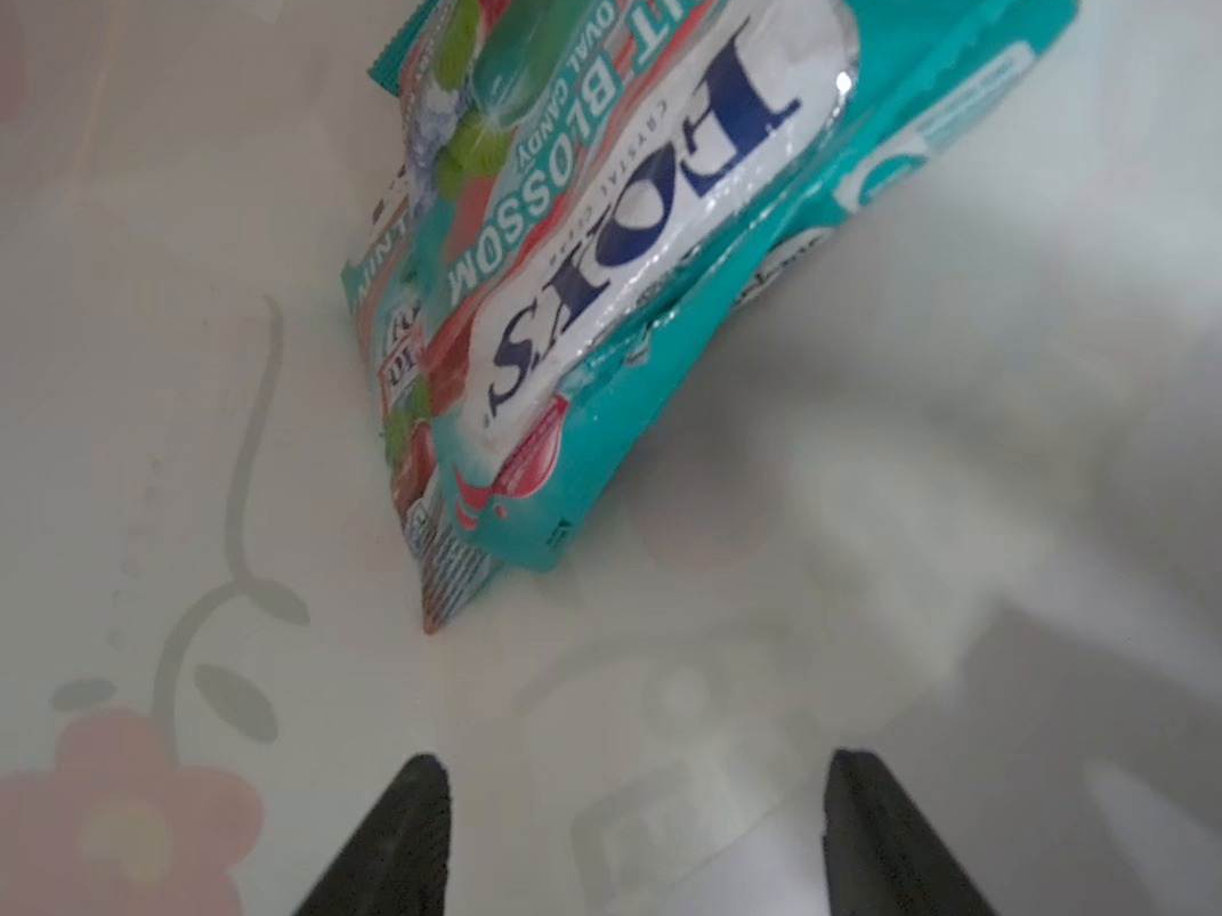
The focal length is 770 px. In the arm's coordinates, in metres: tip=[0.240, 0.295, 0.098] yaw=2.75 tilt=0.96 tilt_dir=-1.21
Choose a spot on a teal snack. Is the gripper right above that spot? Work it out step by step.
Teal snack: pixel (687, 62)
Going straight down, the gripper lands at: (753, 749)
Offset right in the image ≈ -0.004 m
Offset up in the image ≈ 0.102 m
Image right, in the arm's axes = (cos(yaw), sin(yaw)) = (cos(2.75), sin(2.75)) = (-0.924, 0.382)
Image up, in the arm's axes = (-sin(yaw), cos(yaw)) = (-0.382, -0.924)
Move = offset right · image right + offset up · image up = -0.004 · (-0.924, 0.382) + 0.102 · (-0.382, -0.924) = (-0.035, -0.096) m
Target = tip + move = (0.240, 0.295) + (-0.035, -0.096) = (0.205, 0.199) m
Distance to move = √((-0.035)² + (-0.096)²) = 0.102 m
Lined up (within 0.02 m)? 0.102 ≥ 0.02, so no
